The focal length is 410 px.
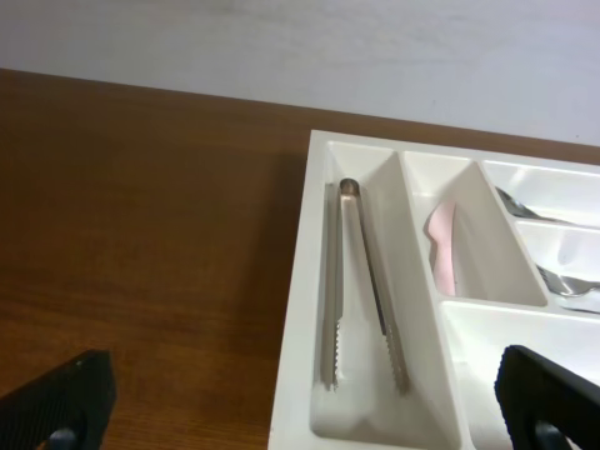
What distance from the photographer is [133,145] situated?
0.474m

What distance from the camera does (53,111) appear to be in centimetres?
52.6

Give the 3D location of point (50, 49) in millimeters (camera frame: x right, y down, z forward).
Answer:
(-364, -256, 595)

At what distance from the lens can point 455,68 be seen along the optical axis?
543 mm

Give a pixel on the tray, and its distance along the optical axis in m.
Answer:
[298, 326], 0.228 m

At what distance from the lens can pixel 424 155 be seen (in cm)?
40.9

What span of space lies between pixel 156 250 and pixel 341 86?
1.209 feet

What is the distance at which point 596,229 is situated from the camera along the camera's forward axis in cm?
33.1

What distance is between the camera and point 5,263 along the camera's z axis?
1.046 ft

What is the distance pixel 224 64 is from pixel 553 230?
46.5cm

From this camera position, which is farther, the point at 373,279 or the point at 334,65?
the point at 334,65

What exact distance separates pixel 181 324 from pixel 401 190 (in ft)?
0.721

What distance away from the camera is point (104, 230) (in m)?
0.356

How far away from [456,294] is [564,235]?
0.346 feet

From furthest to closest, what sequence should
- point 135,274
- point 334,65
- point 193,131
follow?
point 334,65, point 193,131, point 135,274

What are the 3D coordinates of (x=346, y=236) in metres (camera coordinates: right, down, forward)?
(0.043, 0.011, 0.369)

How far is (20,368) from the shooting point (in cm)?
25.3

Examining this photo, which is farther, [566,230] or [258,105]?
[258,105]
